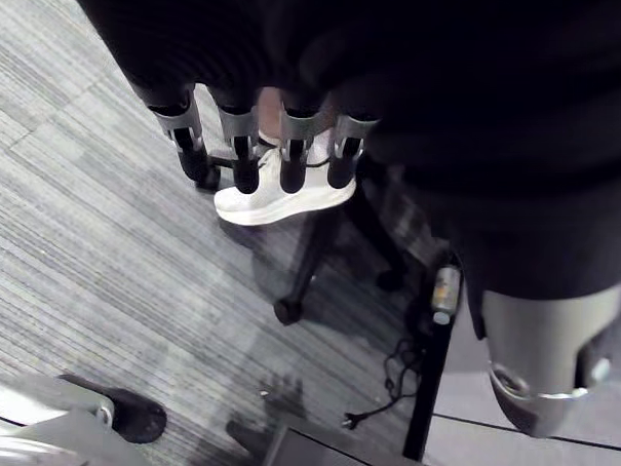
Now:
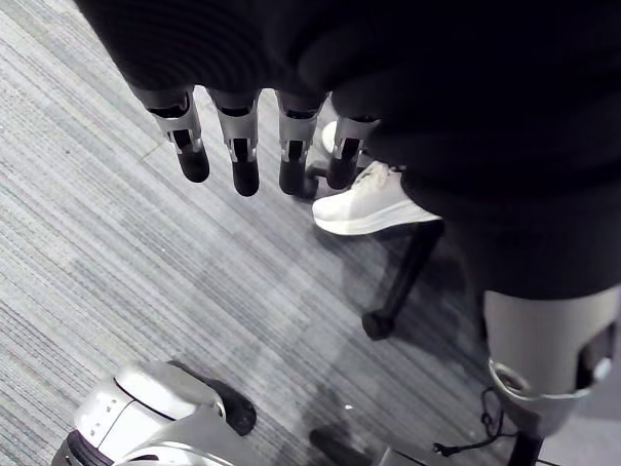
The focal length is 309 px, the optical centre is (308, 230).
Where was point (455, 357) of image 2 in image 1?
[359, 332]
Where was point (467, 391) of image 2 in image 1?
[371, 361]
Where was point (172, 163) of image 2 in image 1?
[49, 153]
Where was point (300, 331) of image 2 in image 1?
[211, 325]
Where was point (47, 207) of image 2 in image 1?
out of view
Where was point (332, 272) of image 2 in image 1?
[241, 263]
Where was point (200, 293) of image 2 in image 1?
[93, 296]
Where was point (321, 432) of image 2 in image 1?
[236, 422]
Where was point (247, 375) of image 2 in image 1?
[155, 378]
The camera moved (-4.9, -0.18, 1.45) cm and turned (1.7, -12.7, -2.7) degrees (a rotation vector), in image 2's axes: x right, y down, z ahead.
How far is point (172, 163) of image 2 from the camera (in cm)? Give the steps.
Match in image 1: (49, 153)
Lens distortion: small
Without the rotation = (49, 153) rotated by (-1.7, 12.7, 2.7) degrees = (153, 164)
Disparity in x = 153 − 172 = -19 px
Pixels from centre = 153 − 308 = -155 px
Depth = (focal length × move right − pixels from centre × move ahead) / disparity = (309 × (-4.9) − (-155) × 1.45) / (-19) = (-1514.1 − (-224.75)) / (-19) = -1289.35 / (-19) = 67.9 cm
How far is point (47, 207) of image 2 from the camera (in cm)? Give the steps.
Match in image 1: out of view, so can't triangulate
Depth ≈ 58.0 cm
